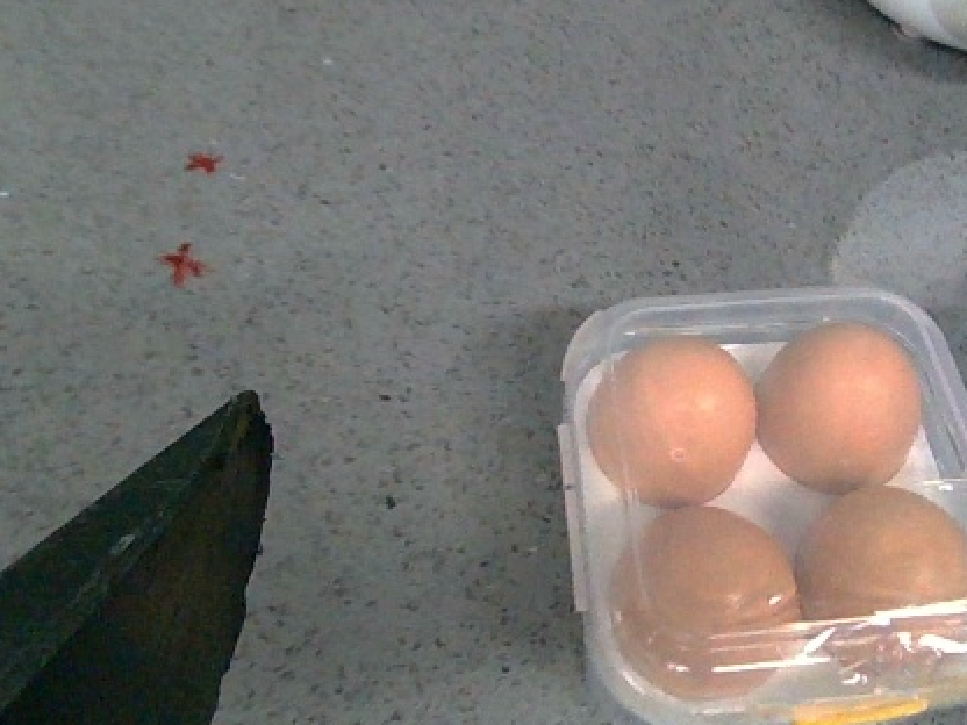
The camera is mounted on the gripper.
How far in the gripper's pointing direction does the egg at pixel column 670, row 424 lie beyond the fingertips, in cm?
9.0 centimetres

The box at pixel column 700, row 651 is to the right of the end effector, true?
Yes

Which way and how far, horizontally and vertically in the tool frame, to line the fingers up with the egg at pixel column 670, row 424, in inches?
Right by 0.7 inches, down by 3.1 inches

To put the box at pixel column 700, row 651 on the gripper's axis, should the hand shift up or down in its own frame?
Down

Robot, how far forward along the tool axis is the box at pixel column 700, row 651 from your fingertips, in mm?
45 millimetres

